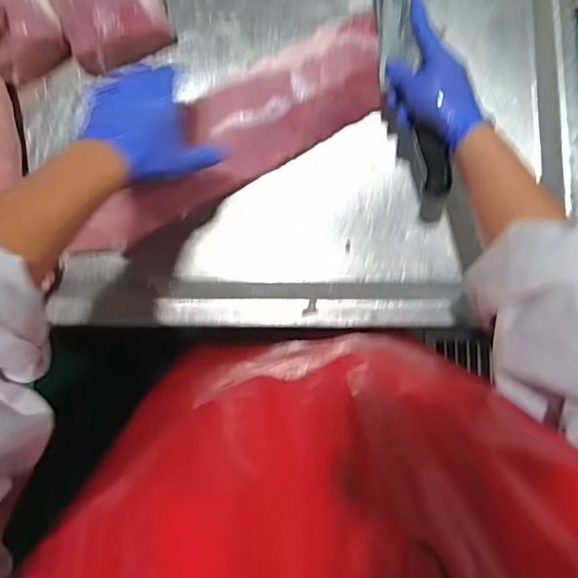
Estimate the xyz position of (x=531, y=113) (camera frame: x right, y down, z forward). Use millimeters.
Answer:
(301, -216, 590)

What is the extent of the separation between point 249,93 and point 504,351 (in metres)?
0.376

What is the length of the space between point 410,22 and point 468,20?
0.471 ft

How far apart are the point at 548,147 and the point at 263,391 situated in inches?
17.92

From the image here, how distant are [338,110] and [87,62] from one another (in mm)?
300

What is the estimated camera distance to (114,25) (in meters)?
0.571

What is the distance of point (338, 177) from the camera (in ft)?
2.058

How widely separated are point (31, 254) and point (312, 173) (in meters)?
0.360

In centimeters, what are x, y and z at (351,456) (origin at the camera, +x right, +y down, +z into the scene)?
(3.6, 8.7, 30.0)

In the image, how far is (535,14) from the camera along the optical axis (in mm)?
579

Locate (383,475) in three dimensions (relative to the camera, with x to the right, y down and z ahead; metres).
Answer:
(0.050, 0.091, 0.282)

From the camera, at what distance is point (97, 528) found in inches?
10.16

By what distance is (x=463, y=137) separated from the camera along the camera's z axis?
0.455 meters

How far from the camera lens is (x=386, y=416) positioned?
332 millimetres

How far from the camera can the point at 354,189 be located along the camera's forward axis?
0.624 m

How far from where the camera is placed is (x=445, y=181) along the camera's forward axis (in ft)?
1.664

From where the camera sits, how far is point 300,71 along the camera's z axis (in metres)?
0.552

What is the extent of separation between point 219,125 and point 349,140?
167 millimetres
